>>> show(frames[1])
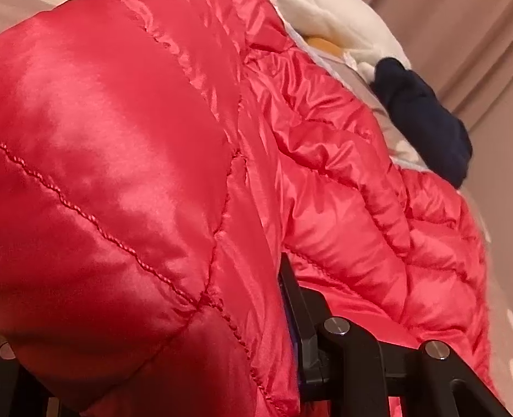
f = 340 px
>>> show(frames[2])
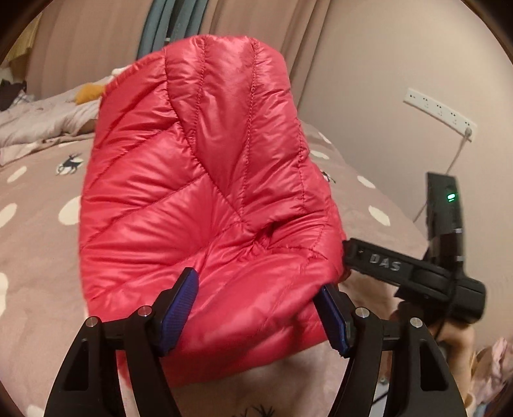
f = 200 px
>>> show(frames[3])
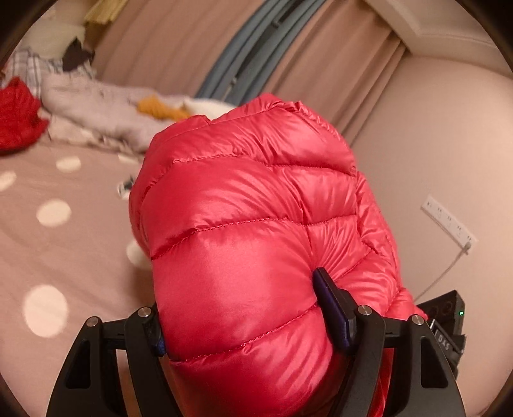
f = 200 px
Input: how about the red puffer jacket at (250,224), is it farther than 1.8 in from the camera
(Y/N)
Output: Y
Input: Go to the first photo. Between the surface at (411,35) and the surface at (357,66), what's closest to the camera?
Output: the surface at (357,66)
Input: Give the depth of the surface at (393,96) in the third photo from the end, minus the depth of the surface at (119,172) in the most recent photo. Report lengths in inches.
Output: 10.3 in
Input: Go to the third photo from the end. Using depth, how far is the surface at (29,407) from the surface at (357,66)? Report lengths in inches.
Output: about 32.8 in
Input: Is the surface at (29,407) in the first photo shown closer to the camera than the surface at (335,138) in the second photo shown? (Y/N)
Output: Y
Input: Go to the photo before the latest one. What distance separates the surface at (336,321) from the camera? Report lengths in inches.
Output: about 2.8 in
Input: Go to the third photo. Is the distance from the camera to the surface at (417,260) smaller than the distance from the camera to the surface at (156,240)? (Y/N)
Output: N
